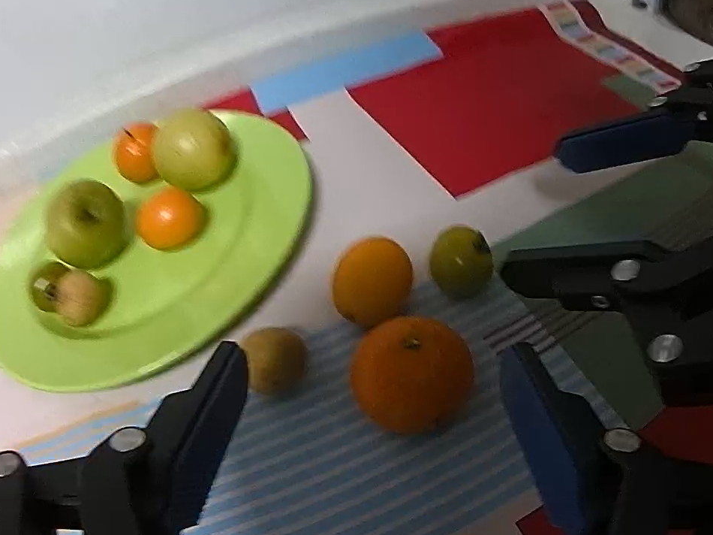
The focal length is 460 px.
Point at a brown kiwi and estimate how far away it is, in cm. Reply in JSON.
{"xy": [273, 359], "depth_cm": 15.9}
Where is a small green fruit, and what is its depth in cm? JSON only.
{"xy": [460, 261], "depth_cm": 18.2}
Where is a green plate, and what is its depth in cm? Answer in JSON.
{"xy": [259, 237], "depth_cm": 21.7}
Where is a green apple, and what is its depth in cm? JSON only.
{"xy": [84, 221], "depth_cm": 20.7}
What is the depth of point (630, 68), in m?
0.34
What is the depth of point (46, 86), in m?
0.28
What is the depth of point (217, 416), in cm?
9.1
